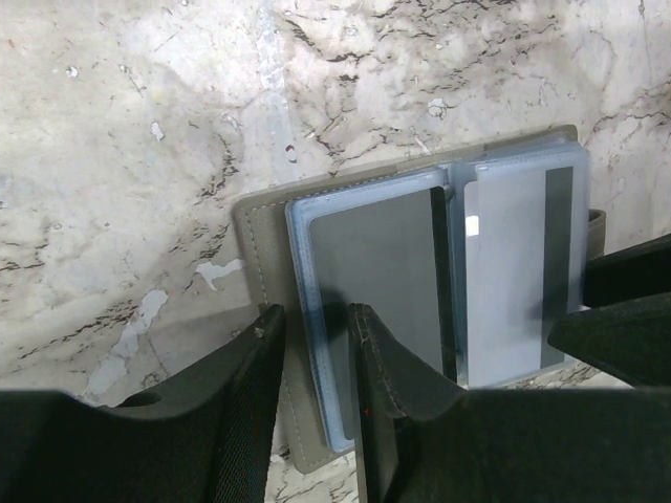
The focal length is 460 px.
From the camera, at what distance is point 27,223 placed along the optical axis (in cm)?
11.6

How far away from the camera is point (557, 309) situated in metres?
0.19

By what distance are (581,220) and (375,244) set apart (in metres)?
0.09

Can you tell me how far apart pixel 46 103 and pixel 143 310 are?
0.06m

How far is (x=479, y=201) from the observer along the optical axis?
16.6cm

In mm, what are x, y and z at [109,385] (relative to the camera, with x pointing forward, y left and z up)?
(133, 67, -39)

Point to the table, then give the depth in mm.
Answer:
(47, 157), 115 mm

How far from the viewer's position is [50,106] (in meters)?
0.11

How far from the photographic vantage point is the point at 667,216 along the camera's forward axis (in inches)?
10.30

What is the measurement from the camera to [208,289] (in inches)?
5.57

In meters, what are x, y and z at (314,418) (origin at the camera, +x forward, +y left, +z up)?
(0.170, 0.008, -0.063)

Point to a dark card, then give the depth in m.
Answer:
(377, 278), 0.162 m

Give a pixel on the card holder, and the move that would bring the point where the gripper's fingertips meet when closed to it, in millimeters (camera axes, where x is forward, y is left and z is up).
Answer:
(259,241), offset (-2, 18, 24)

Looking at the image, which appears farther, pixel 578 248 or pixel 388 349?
pixel 578 248

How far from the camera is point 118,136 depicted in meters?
0.12

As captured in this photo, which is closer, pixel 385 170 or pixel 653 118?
pixel 385 170

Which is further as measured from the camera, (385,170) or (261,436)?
(385,170)

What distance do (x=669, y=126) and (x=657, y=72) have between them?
0.106 feet

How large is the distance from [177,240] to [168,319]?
2.4cm

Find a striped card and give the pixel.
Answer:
(514, 272)

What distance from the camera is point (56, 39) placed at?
111 millimetres
